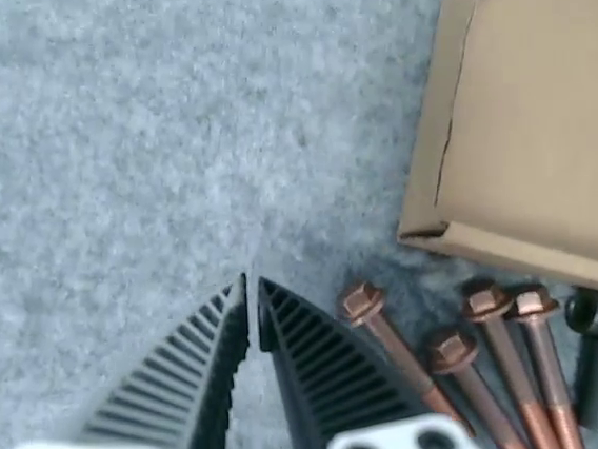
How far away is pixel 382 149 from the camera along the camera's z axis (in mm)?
180

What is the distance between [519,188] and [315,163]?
0.263ft

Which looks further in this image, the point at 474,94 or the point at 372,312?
the point at 474,94

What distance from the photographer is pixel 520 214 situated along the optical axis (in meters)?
0.184

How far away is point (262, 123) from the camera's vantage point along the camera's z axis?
0.175 metres

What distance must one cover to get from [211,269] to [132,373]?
0.076 meters

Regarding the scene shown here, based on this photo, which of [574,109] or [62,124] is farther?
[574,109]

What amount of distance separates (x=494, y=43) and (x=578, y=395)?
0.139m

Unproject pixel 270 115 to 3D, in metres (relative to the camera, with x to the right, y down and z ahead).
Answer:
(-0.011, -0.040, 0.176)

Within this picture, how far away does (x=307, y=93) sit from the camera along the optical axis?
17.8 cm

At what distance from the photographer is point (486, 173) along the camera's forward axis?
0.184 m

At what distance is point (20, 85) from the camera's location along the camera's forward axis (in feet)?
0.543

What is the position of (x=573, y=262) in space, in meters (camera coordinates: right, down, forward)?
(0.080, 0.011, 0.139)

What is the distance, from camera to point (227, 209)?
171 millimetres

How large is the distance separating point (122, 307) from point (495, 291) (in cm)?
13.0

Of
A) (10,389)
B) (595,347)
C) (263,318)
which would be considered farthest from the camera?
(595,347)

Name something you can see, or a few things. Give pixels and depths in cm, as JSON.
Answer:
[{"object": "box", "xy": [426, 234], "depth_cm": 14.9}]

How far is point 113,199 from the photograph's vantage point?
16.6cm
